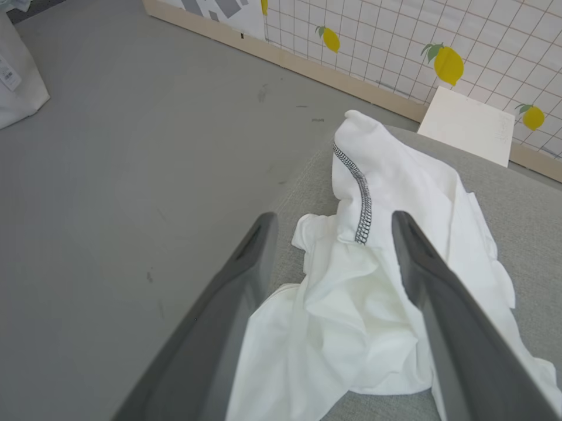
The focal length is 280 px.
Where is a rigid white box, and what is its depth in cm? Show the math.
Position in the image: (468, 126)
Edges: (428, 109), (511, 141)
Size in pixels = √((511 − 428)² + (141 − 109)²) = 89 px
Physical size ≈ 21.7 cm
Distance from the camera = focal length × physical size / size in pixels = 280 × 21.7 / 89 = 68.3 cm
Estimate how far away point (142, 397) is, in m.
0.051
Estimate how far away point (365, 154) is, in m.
0.246
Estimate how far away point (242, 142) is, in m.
0.804
